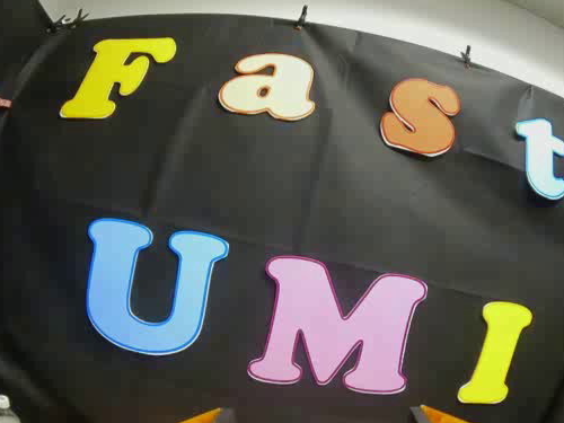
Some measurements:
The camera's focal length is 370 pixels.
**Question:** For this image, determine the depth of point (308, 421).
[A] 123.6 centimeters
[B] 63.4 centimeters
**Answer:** B

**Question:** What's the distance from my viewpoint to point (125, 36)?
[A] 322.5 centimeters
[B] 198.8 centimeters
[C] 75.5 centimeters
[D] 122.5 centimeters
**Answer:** C

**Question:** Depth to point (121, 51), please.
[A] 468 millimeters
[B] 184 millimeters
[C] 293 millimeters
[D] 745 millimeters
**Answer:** D

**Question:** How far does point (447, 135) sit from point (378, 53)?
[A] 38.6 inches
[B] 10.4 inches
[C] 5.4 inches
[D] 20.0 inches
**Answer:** B

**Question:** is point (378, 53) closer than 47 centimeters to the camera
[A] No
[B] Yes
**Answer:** A

